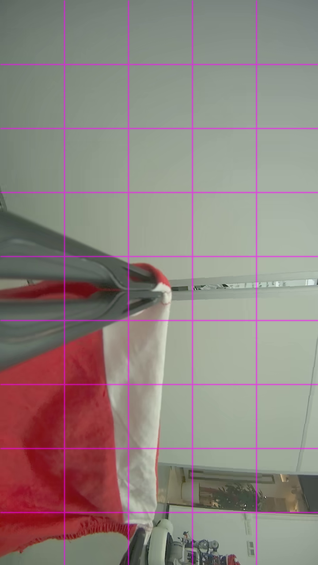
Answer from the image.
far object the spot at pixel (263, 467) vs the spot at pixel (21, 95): The spot at pixel (263, 467)
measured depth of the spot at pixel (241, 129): 635 mm
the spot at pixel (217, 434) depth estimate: 1108 mm
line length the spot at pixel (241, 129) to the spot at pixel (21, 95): 724 mm
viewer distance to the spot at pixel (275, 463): 1144 mm
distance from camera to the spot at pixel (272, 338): 876 mm
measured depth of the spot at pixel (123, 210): 762 mm
